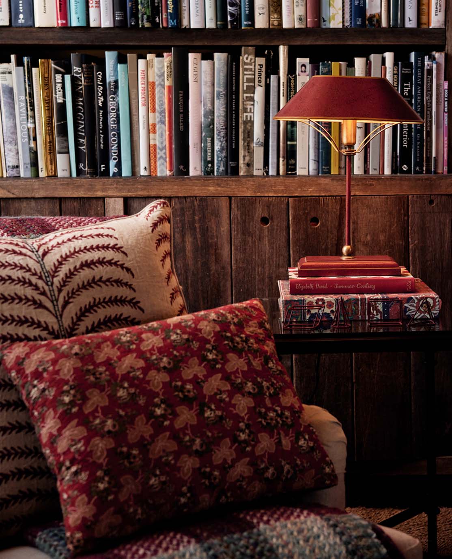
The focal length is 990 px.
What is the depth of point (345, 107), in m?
1.839
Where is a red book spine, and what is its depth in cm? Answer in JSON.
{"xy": [350, 285], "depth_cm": 187.6}
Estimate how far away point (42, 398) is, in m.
1.417
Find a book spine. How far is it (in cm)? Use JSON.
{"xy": [282, 104], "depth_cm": 215.8}
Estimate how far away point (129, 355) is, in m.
1.462
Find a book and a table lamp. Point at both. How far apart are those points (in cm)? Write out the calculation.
Book: pixel (359, 304), depth ≈ 185.8 cm
Table lamp: pixel (349, 112), depth ≈ 183.6 cm
Offset across the image ≈ 35.7 cm
Depth offset = 185.8 - 183.6 = 2.2 cm
Distance = sqrt(offset across the image^2 + depth offset^2) = sqrt(35.7^2 + 2.2^2) = 35.8 cm
